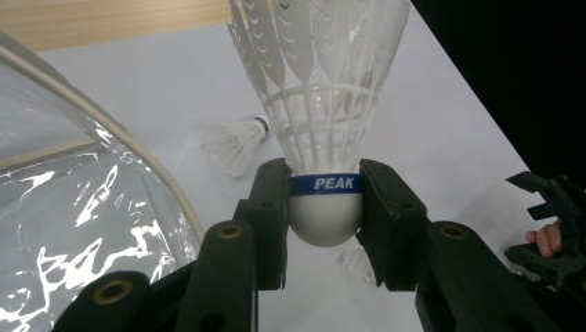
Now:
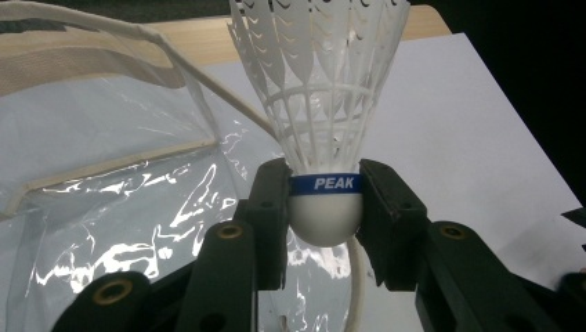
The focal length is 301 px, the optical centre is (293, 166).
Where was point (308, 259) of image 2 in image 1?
hidden
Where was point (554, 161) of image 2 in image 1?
[501, 124]
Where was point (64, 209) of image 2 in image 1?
out of view
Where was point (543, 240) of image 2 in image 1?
[493, 205]
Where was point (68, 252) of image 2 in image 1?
out of view
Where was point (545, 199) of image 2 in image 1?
[493, 164]
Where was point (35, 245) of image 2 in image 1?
out of view
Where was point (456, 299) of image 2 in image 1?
on the gripper
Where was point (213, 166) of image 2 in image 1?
[115, 166]
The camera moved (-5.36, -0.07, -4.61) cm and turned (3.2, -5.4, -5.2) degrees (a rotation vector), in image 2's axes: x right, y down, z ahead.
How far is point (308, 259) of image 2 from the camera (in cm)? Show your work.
Same point in image 1: hidden, so can't triangulate
Depth by eye ≈ 35.8 cm
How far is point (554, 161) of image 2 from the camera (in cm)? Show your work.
Same point in image 1: (501, 124)
Lens distortion: small
Corrected for the turn = (501, 124) rotated by (-3.2, 5.4, 5.2) degrees = (547, 160)
Disparity in x = 547 − 554 = -7 px, too small to triangulate
Depth by eye ≈ 56.1 cm
